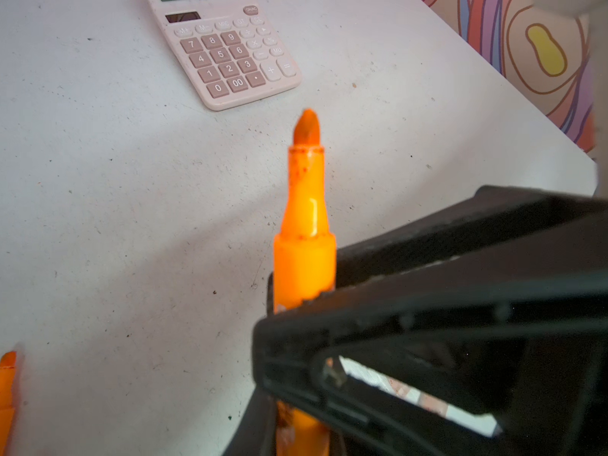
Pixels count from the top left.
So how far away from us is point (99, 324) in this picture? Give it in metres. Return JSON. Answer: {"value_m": 0.163}
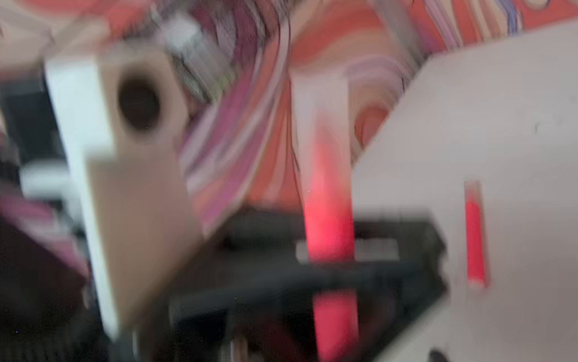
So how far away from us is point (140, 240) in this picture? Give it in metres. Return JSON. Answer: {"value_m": 0.142}
